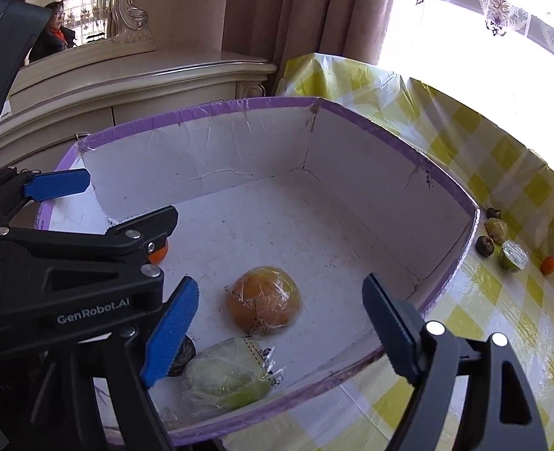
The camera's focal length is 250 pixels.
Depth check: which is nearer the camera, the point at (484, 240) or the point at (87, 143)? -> point at (87, 143)
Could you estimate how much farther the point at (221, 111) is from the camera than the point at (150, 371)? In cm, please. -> 19.2
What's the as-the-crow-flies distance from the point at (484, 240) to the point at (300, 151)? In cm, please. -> 32.8
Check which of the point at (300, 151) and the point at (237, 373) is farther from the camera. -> point at (300, 151)
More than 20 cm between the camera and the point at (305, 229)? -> yes
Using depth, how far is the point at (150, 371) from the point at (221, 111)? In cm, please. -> 26.0
